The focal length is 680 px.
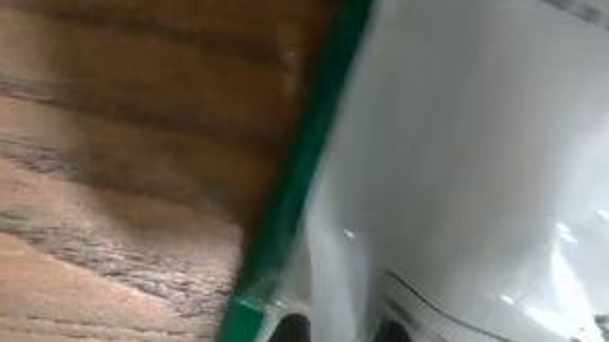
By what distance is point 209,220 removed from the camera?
4.05 inches

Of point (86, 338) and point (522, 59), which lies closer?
point (522, 59)

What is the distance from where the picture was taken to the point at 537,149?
93mm

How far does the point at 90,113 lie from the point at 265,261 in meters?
0.034

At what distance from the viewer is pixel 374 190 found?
9.7cm

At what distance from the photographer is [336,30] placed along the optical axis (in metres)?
0.088

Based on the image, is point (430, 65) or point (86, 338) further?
point (86, 338)

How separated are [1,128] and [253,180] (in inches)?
1.39

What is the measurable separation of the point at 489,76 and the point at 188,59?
4.0 centimetres

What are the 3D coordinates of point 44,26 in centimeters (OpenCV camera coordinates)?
(-3.3, -1.9, 8.9)

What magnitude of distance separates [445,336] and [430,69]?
0.142ft

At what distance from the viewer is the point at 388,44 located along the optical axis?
88 millimetres

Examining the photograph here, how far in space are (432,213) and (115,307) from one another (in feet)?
0.171

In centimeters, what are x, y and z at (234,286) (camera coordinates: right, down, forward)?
(-1.1, 1.8, 10.9)

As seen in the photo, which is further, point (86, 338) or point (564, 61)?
point (86, 338)

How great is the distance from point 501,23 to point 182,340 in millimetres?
71

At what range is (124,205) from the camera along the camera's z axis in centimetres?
10.2

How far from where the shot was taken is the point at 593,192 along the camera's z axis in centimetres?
9.6

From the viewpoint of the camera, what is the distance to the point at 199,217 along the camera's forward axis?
0.337 ft

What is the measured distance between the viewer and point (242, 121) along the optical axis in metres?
0.095

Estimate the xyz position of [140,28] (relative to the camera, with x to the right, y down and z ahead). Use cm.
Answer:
(-2.1, -1.9, 8.8)
